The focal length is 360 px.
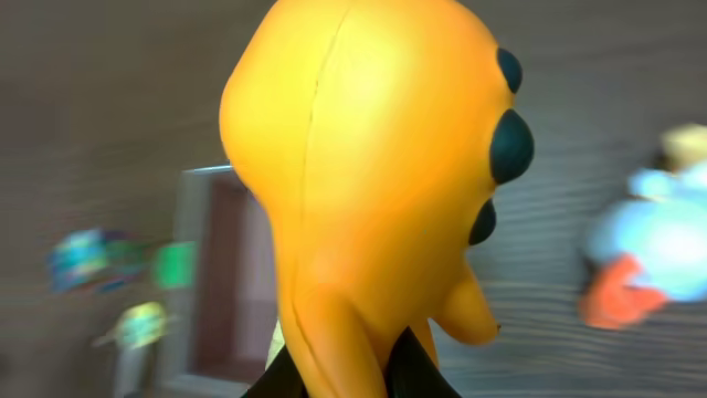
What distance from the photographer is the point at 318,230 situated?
7.2cm

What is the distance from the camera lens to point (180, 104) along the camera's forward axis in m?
0.516

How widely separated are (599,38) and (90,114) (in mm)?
714

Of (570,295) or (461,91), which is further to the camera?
(570,295)

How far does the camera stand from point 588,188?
0.311 m

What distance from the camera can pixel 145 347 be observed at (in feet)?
1.441

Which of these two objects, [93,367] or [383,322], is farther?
[93,367]

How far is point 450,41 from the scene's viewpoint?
75mm

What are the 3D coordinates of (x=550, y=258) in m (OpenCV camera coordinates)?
(0.174, 0.053, 0.310)

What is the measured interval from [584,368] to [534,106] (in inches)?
9.13

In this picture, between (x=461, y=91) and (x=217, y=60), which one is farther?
(x=217, y=60)

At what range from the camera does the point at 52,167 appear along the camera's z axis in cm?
59.6

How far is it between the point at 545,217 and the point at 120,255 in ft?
1.628

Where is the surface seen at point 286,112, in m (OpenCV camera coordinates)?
(-0.013, -0.018, 0.075)

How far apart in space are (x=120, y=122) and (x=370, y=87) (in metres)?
0.615

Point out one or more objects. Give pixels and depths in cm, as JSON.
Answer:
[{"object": "orange toy", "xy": [365, 166], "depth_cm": 7.1}, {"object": "container", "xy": [222, 278], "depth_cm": 37.2}]

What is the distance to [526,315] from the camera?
1.009ft

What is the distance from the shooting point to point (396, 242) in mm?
74
